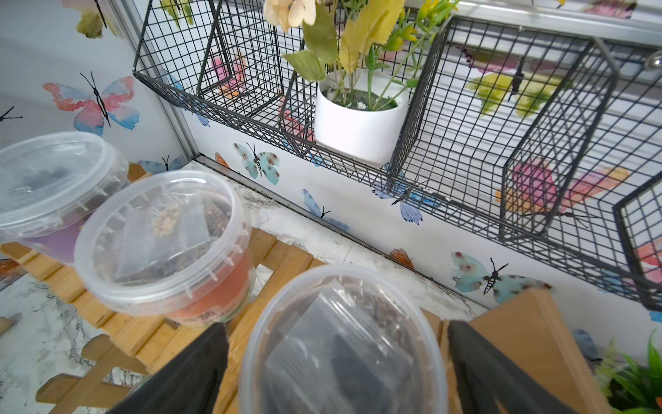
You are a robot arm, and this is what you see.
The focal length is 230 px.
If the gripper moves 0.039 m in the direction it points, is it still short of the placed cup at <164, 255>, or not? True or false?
false
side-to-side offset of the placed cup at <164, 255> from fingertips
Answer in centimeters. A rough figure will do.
It's 7 cm to the left.
